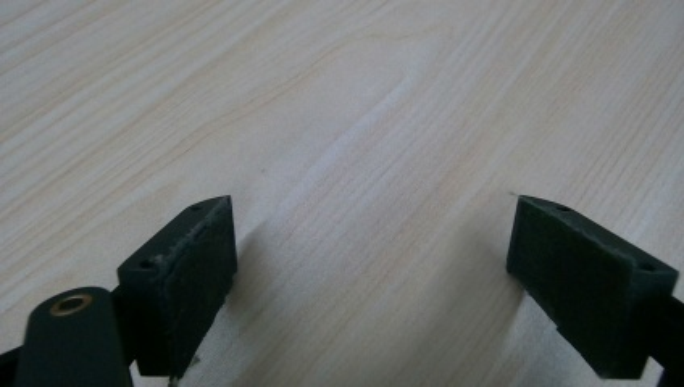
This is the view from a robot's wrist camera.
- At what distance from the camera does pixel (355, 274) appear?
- 4.1 inches.
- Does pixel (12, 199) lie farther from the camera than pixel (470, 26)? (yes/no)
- No.
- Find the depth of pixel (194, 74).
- 5.2 inches.
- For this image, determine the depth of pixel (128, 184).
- 4.5 inches.
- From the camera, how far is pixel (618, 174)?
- 4.5 inches.
